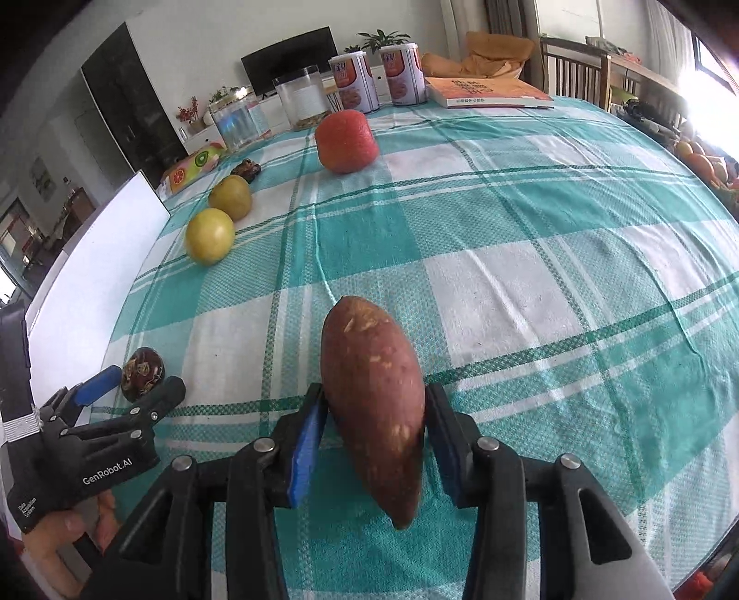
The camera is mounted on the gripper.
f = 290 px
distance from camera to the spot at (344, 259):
19.0 cm
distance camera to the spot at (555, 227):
16.7 cm
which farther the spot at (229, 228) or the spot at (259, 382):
the spot at (229, 228)
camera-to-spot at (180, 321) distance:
19.7 cm
